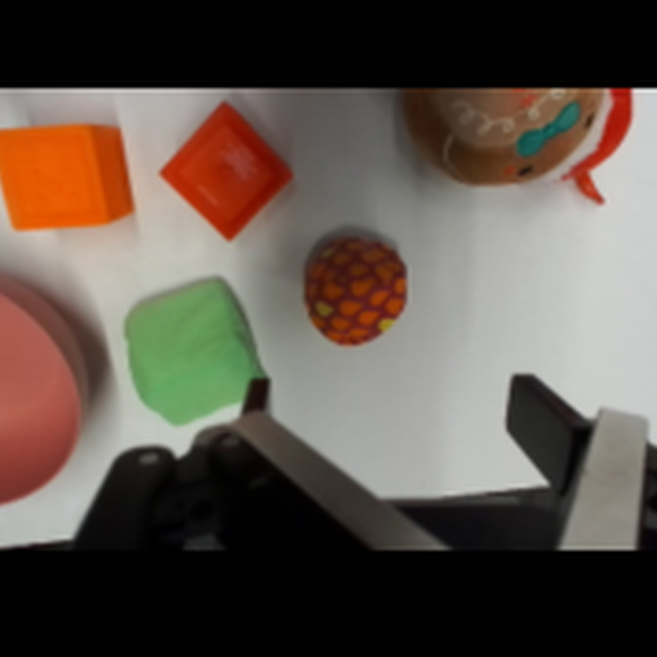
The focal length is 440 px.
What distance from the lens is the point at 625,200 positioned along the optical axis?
1.068 ft

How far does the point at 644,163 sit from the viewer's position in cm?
31.8

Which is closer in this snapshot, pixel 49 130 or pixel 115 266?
pixel 49 130

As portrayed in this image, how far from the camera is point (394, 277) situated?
27.4cm

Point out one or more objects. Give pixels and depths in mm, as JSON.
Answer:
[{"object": "red ball", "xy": [354, 288], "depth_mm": 269}, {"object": "white table", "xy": [460, 332], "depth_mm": 349}, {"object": "green block", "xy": [192, 350], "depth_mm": 296}]

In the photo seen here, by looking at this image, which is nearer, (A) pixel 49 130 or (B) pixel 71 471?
(A) pixel 49 130

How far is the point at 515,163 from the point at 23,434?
38.5 centimetres

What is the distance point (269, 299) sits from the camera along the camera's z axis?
1.068 feet

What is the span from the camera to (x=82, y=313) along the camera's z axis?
0.32 metres

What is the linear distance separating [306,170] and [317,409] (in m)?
0.18

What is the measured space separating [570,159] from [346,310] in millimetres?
148

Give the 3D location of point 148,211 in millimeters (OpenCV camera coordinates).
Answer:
(-123, -81, 297)

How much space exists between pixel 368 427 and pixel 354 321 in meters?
0.13

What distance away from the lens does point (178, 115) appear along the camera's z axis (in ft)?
0.91

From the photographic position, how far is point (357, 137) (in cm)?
29.4

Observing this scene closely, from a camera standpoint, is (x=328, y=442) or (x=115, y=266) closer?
(x=115, y=266)

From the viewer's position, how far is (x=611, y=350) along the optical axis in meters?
0.37

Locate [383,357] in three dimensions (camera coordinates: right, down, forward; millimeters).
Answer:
(43, 23, 351)
